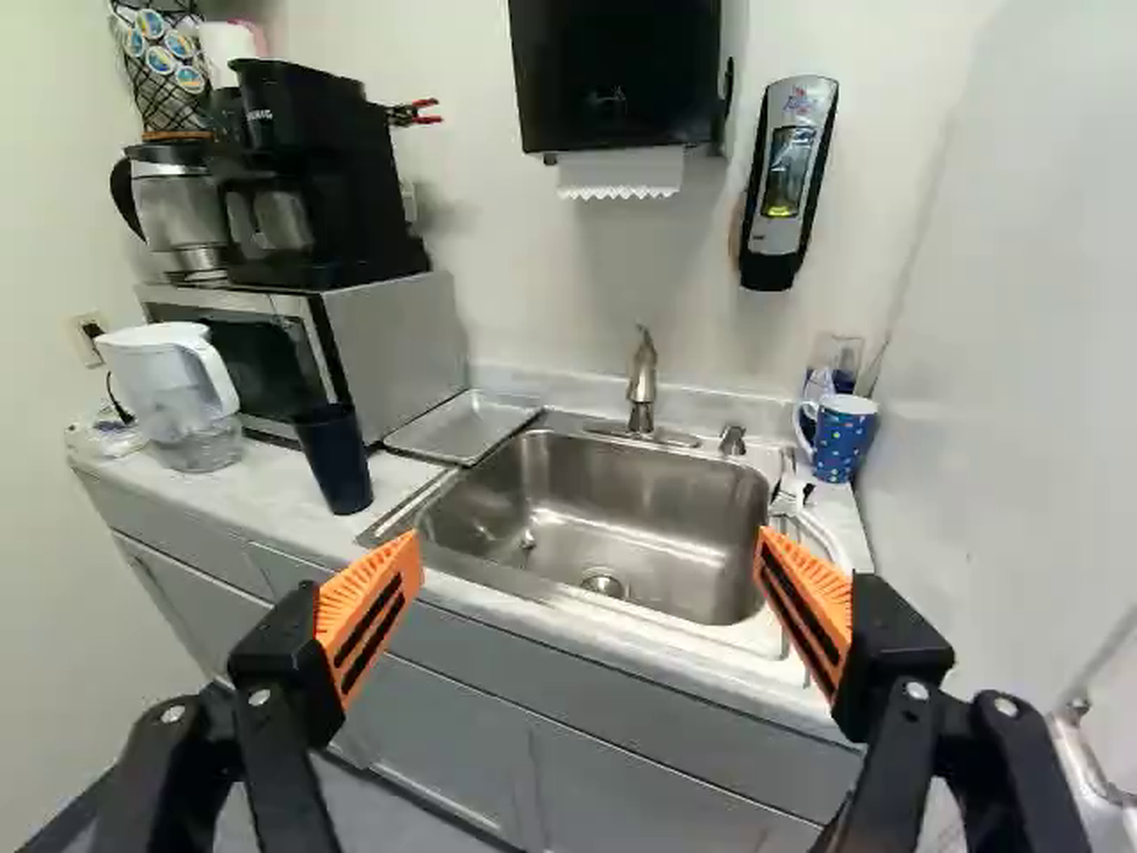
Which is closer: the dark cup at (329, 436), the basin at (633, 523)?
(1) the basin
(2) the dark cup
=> (2) the dark cup
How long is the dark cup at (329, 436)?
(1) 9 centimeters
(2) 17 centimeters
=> (2) 17 centimeters
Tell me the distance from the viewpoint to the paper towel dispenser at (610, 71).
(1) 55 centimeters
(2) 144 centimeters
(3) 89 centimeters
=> (1) 55 centimeters
